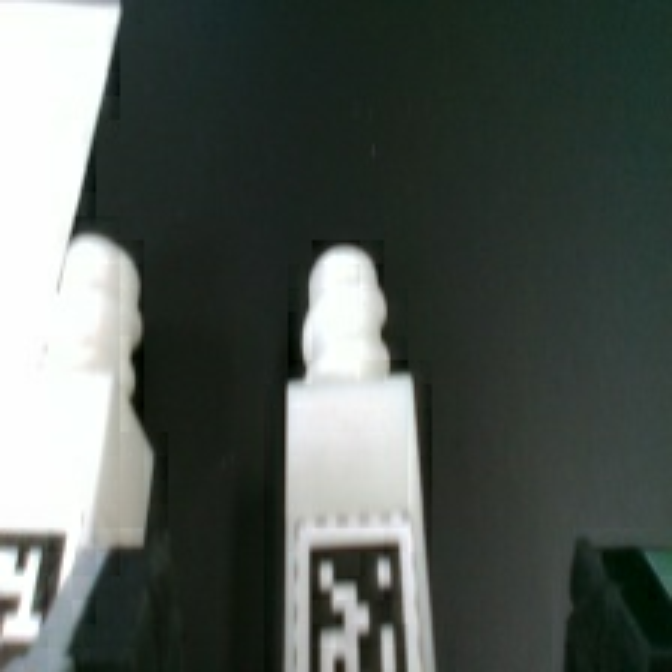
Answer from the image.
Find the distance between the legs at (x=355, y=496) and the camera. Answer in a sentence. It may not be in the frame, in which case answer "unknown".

It's about 0.104 metres away.

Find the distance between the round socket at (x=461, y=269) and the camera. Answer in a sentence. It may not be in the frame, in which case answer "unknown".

unknown

